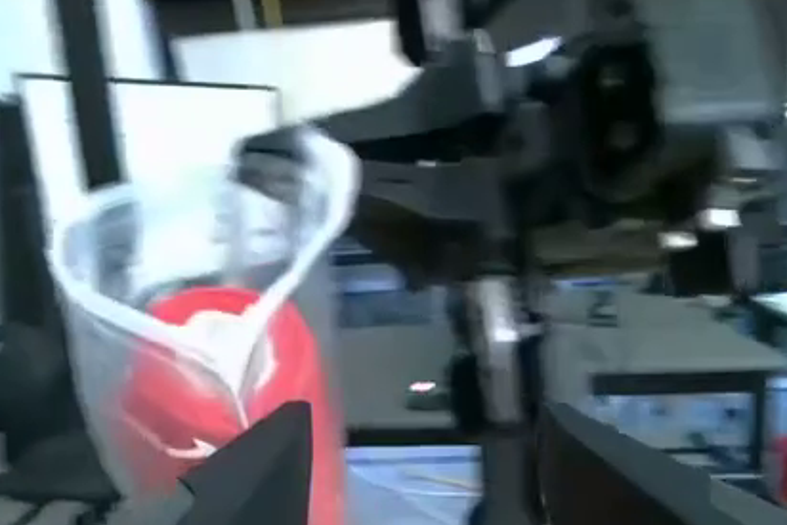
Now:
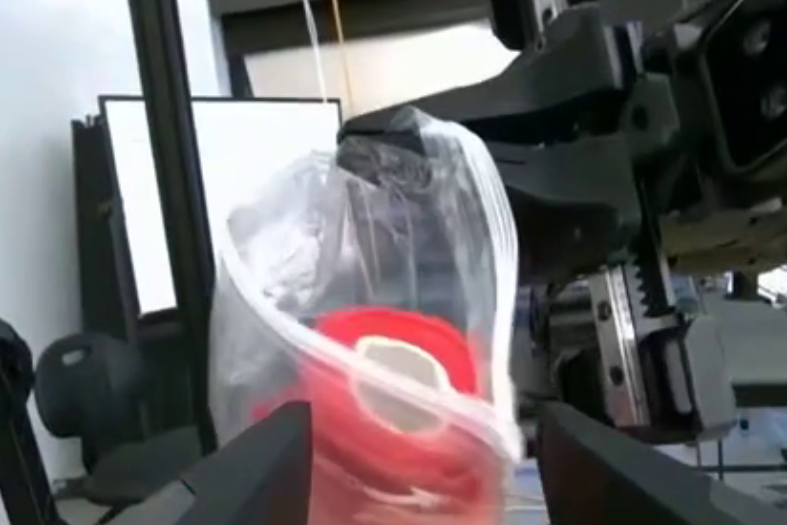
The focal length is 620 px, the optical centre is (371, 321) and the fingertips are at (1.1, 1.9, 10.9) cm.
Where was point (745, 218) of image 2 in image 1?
[610, 233]
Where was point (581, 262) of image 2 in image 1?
[463, 271]
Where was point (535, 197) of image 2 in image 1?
[417, 214]
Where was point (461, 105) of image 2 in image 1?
[359, 125]
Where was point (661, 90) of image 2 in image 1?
[535, 117]
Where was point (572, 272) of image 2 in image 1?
[456, 279]
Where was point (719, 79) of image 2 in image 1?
[586, 109]
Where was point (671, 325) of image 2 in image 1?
[541, 331]
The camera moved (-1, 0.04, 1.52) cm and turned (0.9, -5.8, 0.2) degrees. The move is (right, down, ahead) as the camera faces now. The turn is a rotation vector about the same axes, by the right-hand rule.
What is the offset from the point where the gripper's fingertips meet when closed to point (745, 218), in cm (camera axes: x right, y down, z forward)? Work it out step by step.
Match in image 1: (610, 233)
Lens distortion: small
Without the rotation = (610, 233) rotated by (-0.9, 5.8, -0.2) degrees = (684, 238)
Disparity in x = 684 - 745 = -61 px
Pixels from centre = 684 - 371 = 313 px
Depth = (focal length · move right - pixels from centre · move ahead) / disparity = (620 · (-1) - 313 · 1.52) / (-61) = (-620 - 475.76) / (-61) = -1095.76 / (-61) = 18.0 cm
Right of the camera = (x - centre x) · depth / focal length = (745 - 371) · 18.0 / 620 = 10.9 cm
Down from the camera = (y - centre y) · depth / focal length = (218 - 321) · 18.0 / 620 = -3.0 cm
Offset = (right, down, depth) - fingertips = (10.9, -3.0, 18.0) - (1.1, 1.9, 10.9) = (9.8, -4.9, 7.1) cm
Would the fingertips close on that exact spot? no
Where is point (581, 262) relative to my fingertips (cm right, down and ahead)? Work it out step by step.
Match in image 1: (463, 271)
Lens distortion: small
Without the rotation = (463, 271) rotated by (-0.9, 5.8, -0.2) degrees = (528, 279)
Disparity in x = 528 - 581 = -53 px
Pixels from centre = 528 - 371 = 157 px
Depth = (focal length · move right - pixels from centre · move ahead) / disparity = (620 · (-1) - 157 · 1.52) / (-53) = (-620 - 238.64) / (-53) = -858.64 / (-53) = 16.2 cm
Right of the camera = (x - centre x) · depth / focal length = (581 - 371) · 16.2 / 620 = 5.5 cm
Down from the camera = (y - centre y) · depth / focal length = (262 - 321) · 16.2 / 620 = -1.5 cm
Offset = (right, down, depth) - fingertips = (5.5, -1.5, 16.2) - (1.1, 1.9, 10.9) = (4.4, -3.4, 5.3) cm
Would the fingertips close on that exact spot? no
